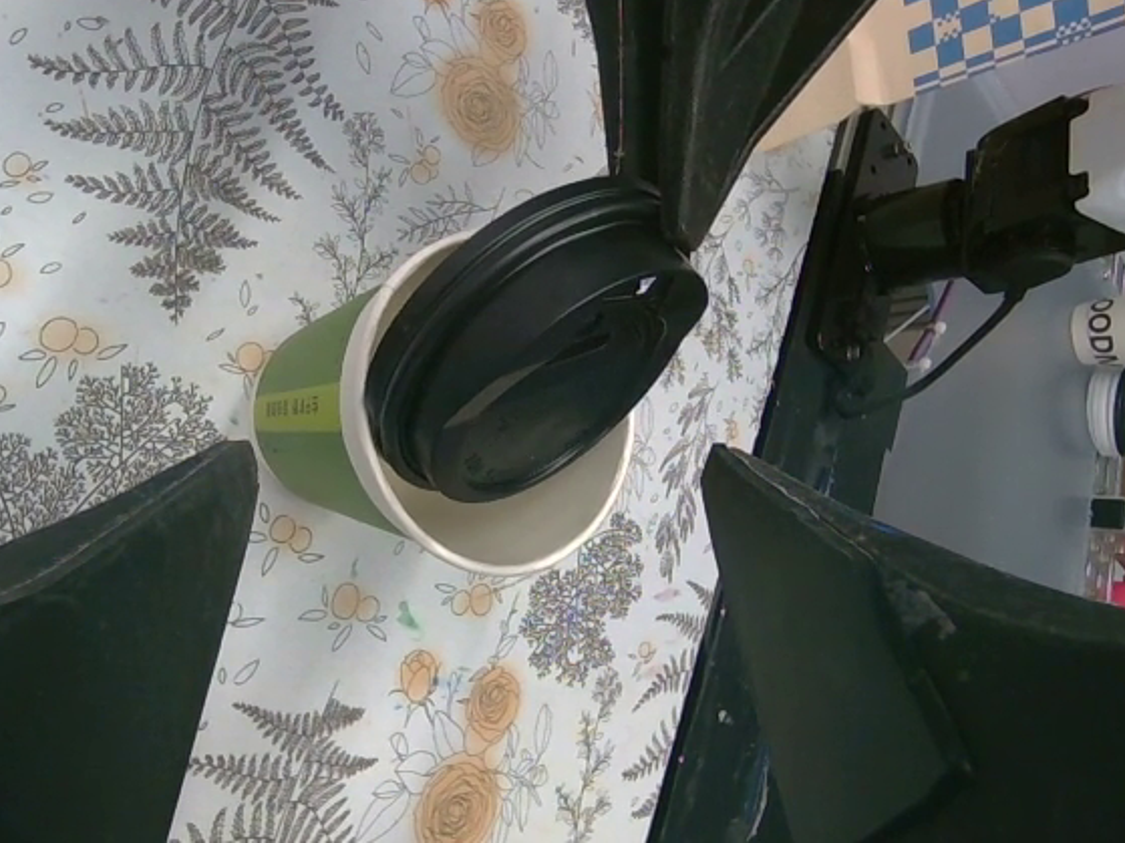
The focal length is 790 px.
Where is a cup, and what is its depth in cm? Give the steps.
Pixel: (1109, 328)
Edges: (1108, 298), (1108, 365)
Apparent span = 365 − 298 = 67 px
True span ≈ 6.4 cm
Depth = focal length × true span / apparent span = 790 × 6.4 / 67 = 75.5 cm
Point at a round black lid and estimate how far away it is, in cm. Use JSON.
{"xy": [550, 320], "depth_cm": 15.1}
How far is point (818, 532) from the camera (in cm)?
10.0
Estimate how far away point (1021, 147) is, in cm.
42.9
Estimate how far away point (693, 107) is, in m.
0.155
